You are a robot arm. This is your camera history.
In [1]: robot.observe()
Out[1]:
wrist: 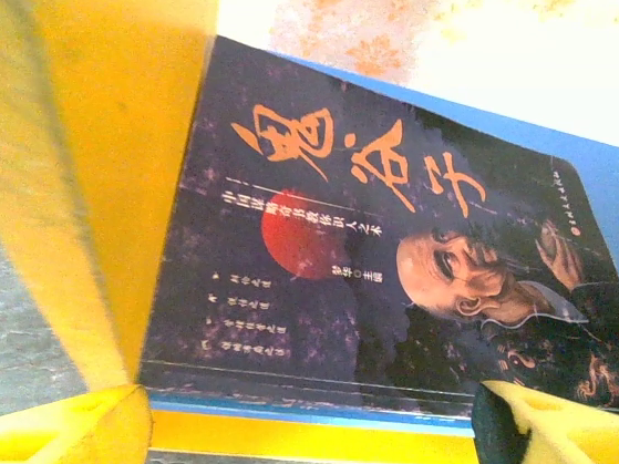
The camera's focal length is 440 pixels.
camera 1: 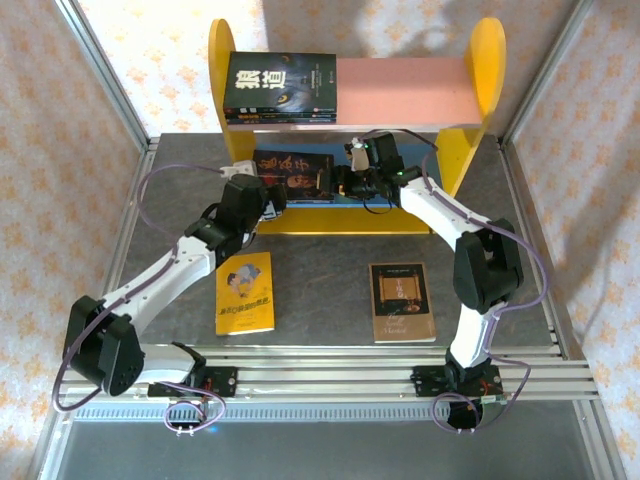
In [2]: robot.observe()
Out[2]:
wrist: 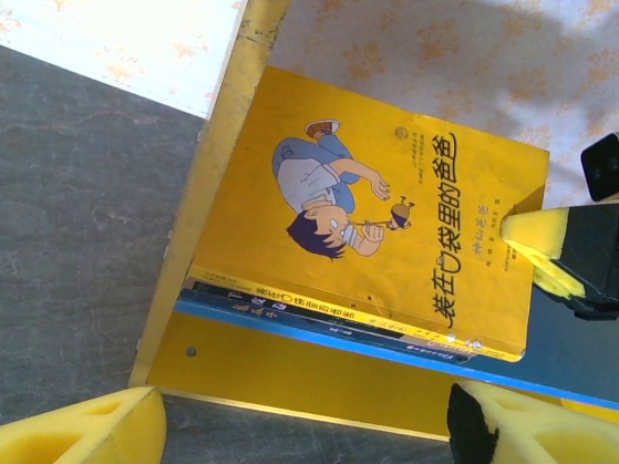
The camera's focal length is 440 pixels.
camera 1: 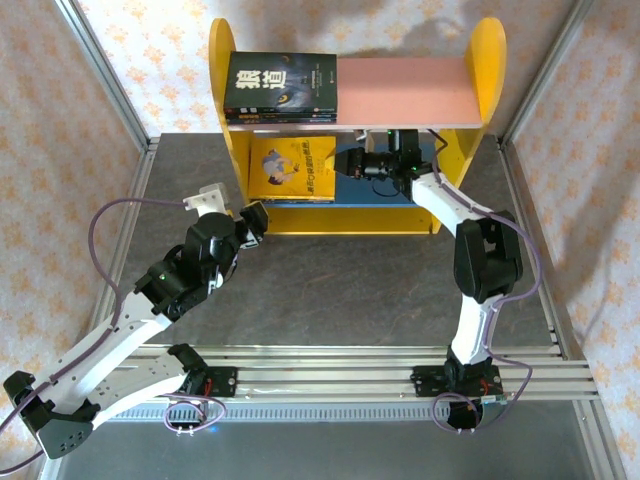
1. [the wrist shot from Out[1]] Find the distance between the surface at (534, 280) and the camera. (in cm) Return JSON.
{"answer_cm": 19.6}
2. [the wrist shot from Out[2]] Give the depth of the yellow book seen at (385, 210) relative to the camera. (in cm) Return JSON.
{"answer_cm": 27.8}
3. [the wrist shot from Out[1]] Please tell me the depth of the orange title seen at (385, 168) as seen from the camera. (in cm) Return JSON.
{"answer_cm": 20.2}
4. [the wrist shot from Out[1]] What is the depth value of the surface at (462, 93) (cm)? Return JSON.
{"answer_cm": 51.3}
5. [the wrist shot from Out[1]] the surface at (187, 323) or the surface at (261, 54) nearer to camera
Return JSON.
{"answer": "surface at (187, 323)"}
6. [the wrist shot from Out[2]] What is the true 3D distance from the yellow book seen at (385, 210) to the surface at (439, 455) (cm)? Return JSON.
{"answer_cm": 29.2}
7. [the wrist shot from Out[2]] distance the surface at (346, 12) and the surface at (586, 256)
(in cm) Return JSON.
{"answer_cm": 39.0}
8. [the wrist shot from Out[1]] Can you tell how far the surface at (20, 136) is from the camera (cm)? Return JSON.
{"answer_cm": 4.3}
